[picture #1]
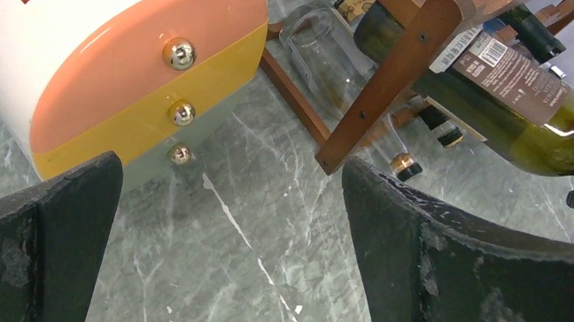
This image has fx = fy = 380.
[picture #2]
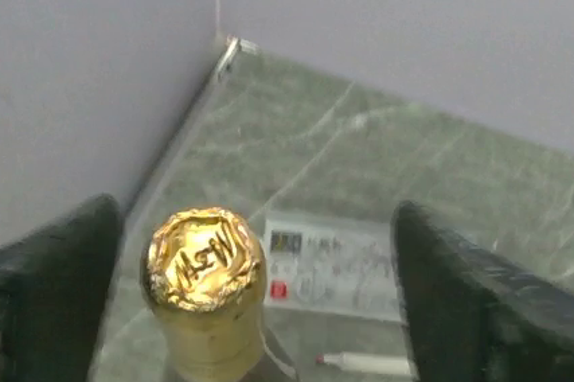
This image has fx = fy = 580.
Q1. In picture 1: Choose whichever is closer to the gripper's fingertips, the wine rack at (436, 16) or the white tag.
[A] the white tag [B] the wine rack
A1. [B]

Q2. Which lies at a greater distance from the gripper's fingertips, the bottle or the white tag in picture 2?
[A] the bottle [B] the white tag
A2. [B]

